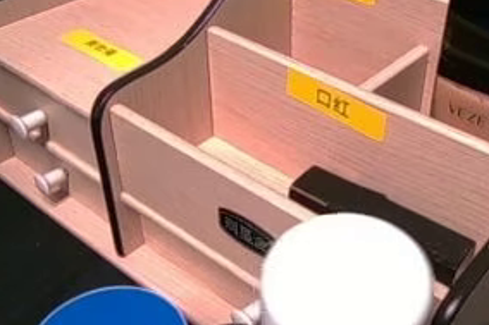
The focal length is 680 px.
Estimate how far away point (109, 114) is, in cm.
27.9
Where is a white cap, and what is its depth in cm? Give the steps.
Pixel: (346, 282)
Edges: (263, 311), (430, 316)
Size in the image = √((430 − 263)² + (316 − 311)²) = 167 px
Physical size ≈ 3.7 cm
Depth = focal length × physical size ÷ size in the image = 680 × 3.7 ÷ 167 = 15.1 cm
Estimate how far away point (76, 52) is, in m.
0.327
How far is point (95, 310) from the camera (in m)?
0.237
